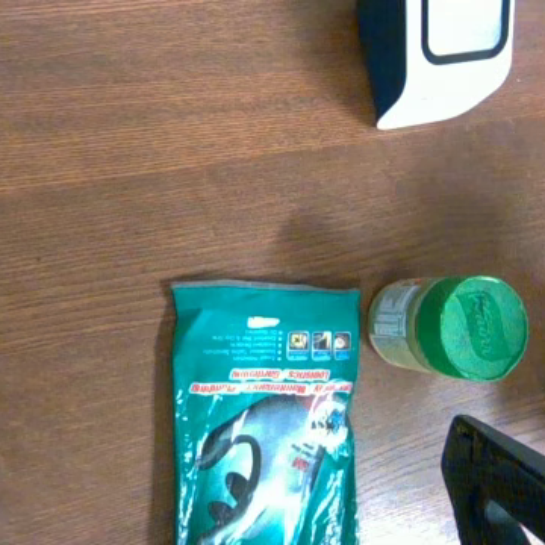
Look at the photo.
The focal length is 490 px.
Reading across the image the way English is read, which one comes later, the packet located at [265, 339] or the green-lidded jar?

the green-lidded jar

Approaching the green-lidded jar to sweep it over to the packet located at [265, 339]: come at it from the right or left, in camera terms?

right

